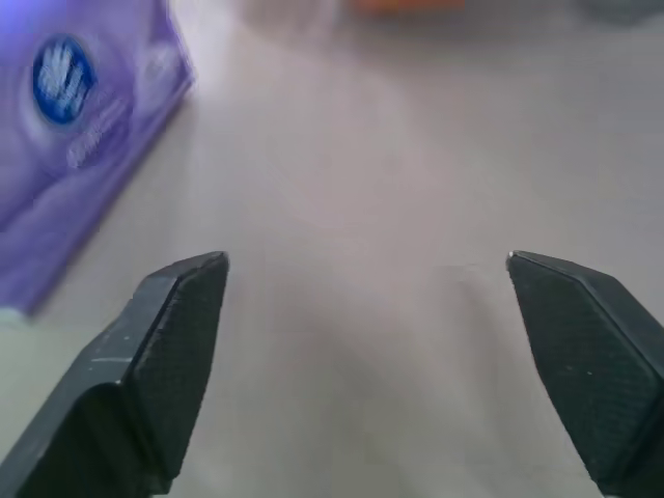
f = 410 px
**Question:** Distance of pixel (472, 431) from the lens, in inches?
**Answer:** Pixel (472, 431) sits about 3.9 in away.

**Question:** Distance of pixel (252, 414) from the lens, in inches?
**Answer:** Pixel (252, 414) sits about 3.9 in away.

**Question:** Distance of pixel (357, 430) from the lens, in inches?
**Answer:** Pixel (357, 430) sits about 4.0 in away.

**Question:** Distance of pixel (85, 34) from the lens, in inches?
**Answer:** Pixel (85, 34) sits about 5.2 in away.

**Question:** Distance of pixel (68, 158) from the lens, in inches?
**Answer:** Pixel (68, 158) sits about 5.3 in away.

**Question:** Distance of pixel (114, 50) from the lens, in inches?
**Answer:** Pixel (114, 50) sits about 5.7 in away.

